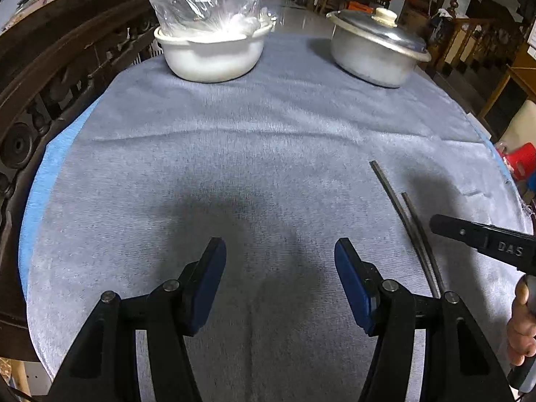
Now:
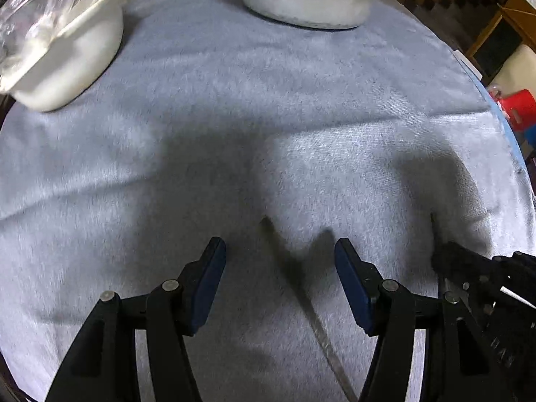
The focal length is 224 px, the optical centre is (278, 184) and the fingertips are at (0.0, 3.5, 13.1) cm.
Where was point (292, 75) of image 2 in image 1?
[371, 108]
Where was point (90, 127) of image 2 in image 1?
[248, 100]
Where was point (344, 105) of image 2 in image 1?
[397, 126]
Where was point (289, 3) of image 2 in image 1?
[366, 67]
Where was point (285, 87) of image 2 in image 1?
[369, 112]
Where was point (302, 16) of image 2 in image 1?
[372, 76]
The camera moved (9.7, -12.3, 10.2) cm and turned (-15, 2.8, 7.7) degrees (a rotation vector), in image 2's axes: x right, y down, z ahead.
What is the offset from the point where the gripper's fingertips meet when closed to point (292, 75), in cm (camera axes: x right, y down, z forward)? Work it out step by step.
Match in image 1: (371, 108)
Lens distortion: too large to triangulate
Depth ≈ 17.6 cm
Right of the camera ≈ 1.2 cm
Down from the camera ≈ -9.3 cm
From the fingertips = (right, down, depth) - fingertips = (1.2, -9.3, 17.6) - (0.0, 3.5, 13.1) = (1.2, -12.8, 4.5) cm
Would the fingertips close on that exact spot? no
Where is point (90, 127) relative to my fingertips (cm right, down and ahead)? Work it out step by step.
Match in image 1: (248, 100)
Lens distortion: too large to triangulate
Depth ≈ 14.2 cm
Right of the camera ≈ -16.8 cm
Down from the camera ≈ -5.2 cm
From the fingertips = (right, down, depth) - fingertips = (-16.8, -5.2, 14.2) - (0.0, 3.5, 13.1) = (-16.8, -8.7, 1.1) cm
Would the fingertips close on that exact spot? no
